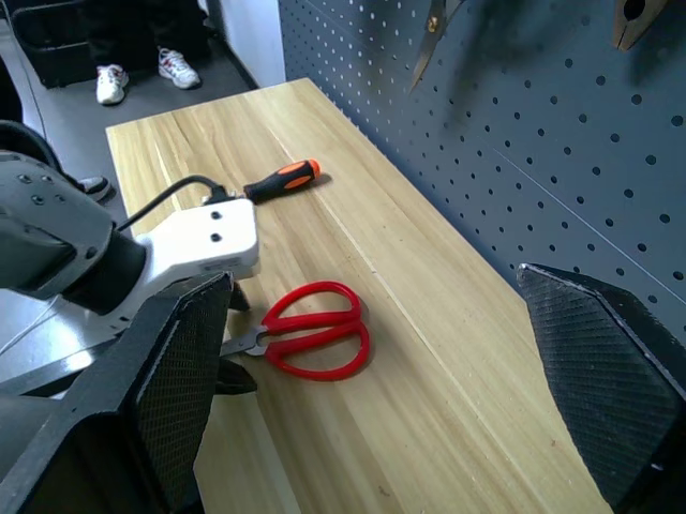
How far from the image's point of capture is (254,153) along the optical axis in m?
0.52

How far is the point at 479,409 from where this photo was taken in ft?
1.00

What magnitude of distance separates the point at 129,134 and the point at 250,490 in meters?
0.48

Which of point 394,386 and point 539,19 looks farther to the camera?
point 394,386

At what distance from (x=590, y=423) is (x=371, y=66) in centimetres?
48.7

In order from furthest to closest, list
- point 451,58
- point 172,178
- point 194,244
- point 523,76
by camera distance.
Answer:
1. point 172,178
2. point 451,58
3. point 523,76
4. point 194,244

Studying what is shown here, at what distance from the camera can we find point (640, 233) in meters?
0.26

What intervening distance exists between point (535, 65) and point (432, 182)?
18.9 centimetres

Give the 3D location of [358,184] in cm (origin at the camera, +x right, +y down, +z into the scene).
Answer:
(2.1, -7.8, 48.2)

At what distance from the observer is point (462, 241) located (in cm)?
42.2

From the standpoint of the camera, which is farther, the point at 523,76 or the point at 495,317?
the point at 495,317

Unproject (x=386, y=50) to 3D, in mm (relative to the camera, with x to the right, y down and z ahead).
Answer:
(50, -218, 451)

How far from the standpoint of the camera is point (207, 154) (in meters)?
0.52

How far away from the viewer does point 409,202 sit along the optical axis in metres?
0.46

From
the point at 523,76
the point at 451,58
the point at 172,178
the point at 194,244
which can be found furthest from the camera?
the point at 172,178

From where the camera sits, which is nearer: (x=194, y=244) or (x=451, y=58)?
(x=194, y=244)

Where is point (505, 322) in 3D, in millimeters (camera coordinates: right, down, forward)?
(141, 59, 357)

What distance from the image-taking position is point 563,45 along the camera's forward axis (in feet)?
0.85

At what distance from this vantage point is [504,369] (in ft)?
1.07

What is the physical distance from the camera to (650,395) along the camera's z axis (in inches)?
2.45

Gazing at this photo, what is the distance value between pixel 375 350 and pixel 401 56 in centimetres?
29.6

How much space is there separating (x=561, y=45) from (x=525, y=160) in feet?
0.29

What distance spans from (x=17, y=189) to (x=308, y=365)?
0.717 ft
